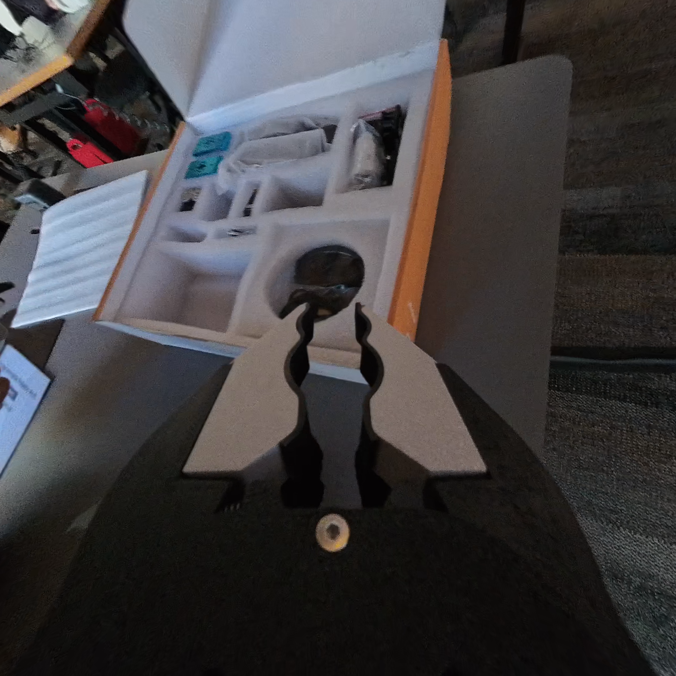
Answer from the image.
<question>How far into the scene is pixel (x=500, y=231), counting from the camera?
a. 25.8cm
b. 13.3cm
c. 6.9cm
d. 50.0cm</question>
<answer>a</answer>
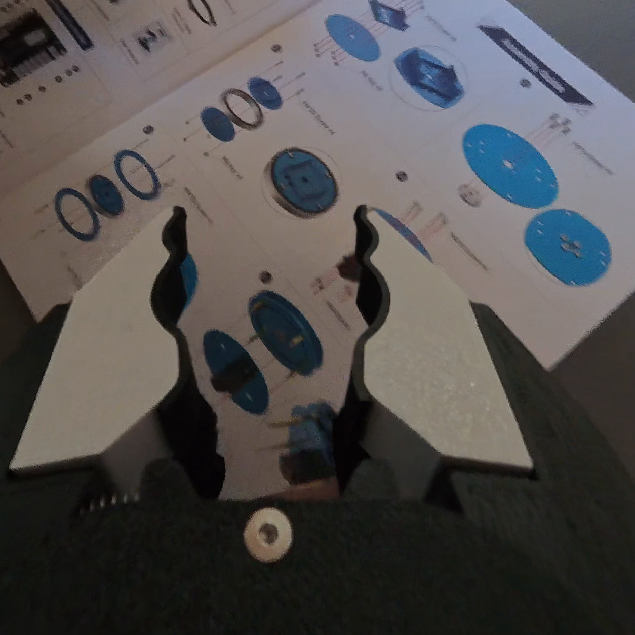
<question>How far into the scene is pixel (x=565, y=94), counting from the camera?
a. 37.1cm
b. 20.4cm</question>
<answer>b</answer>
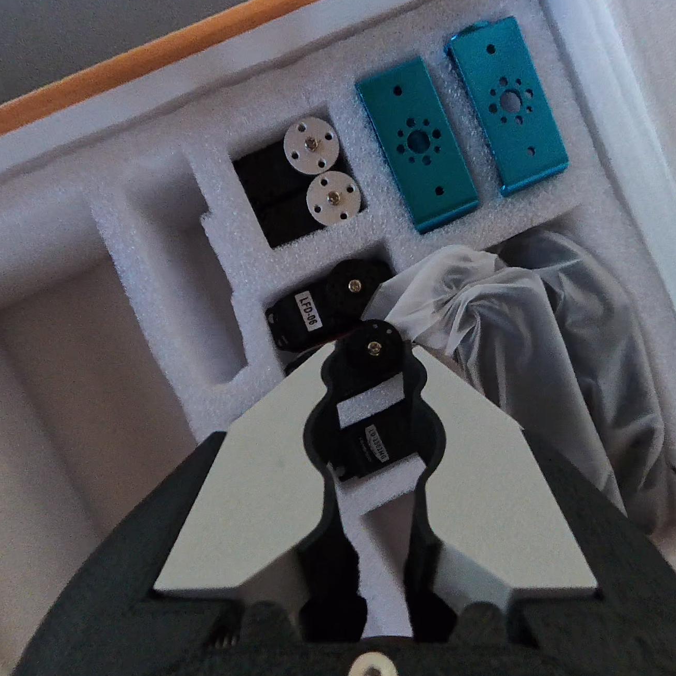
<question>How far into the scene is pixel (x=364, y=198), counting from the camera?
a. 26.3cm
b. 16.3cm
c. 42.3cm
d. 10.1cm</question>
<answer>b</answer>
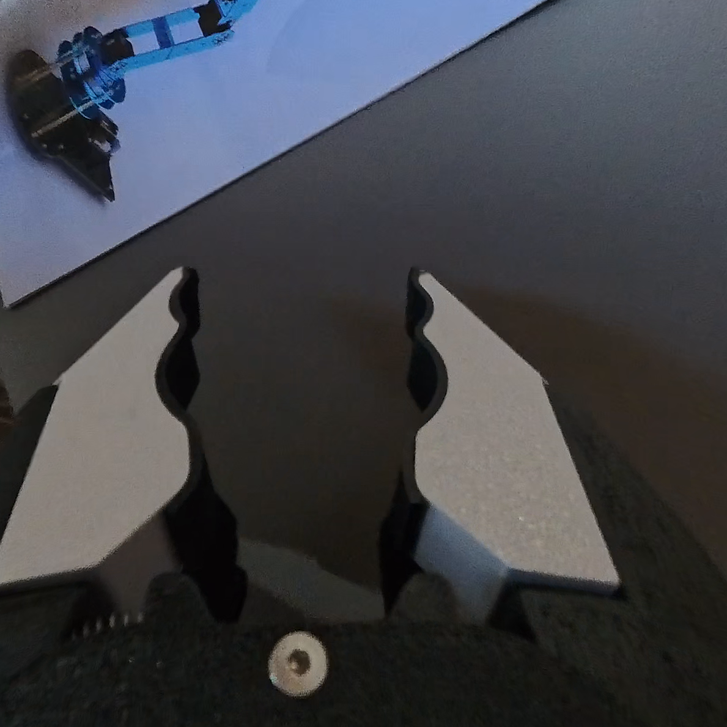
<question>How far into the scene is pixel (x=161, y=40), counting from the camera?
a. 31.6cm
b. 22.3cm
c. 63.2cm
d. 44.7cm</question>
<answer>b</answer>
